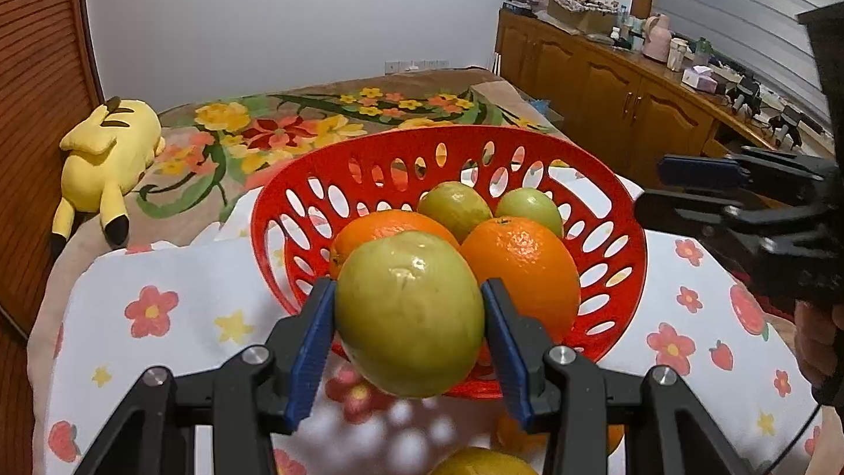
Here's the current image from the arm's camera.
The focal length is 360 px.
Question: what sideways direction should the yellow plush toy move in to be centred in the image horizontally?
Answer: Right.

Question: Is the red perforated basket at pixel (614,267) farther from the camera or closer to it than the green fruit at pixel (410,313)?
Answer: Farther.

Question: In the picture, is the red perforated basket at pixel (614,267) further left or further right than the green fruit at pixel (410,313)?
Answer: Right.

